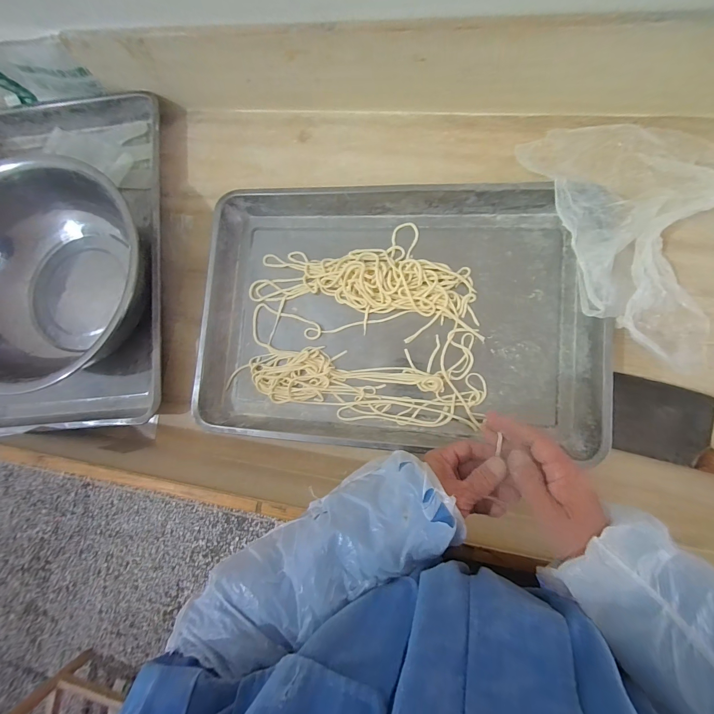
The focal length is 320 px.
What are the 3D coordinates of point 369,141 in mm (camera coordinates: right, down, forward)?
(21, -365, 541)

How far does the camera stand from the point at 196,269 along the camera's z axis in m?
0.584

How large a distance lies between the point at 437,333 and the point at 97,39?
0.682 meters

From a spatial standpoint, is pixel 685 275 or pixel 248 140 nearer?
pixel 685 275

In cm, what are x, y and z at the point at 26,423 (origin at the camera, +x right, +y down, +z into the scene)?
(-58.9, 11.8, 57.0)

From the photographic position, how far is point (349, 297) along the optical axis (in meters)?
0.514

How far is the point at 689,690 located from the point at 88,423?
28.13 inches

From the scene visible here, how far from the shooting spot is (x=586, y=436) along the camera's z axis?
439mm

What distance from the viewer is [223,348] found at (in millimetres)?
539

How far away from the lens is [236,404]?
53.5cm

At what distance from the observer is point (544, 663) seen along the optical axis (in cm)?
19.7

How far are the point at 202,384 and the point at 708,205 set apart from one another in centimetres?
74.3

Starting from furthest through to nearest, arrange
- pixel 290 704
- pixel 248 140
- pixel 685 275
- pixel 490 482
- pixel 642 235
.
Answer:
pixel 248 140 > pixel 685 275 > pixel 642 235 > pixel 490 482 > pixel 290 704

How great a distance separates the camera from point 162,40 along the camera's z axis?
0.487 meters

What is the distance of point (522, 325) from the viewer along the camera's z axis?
0.482 metres

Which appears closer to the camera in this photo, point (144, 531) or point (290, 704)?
point (290, 704)

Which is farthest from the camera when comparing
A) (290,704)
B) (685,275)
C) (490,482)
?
(685,275)

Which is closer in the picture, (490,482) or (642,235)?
(490,482)

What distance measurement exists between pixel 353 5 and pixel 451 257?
0.357 metres

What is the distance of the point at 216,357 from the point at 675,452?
0.679 meters

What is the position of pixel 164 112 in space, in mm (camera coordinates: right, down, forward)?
(-352, -447, 584)

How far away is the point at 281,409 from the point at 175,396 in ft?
0.679

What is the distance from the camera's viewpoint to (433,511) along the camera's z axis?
280 mm
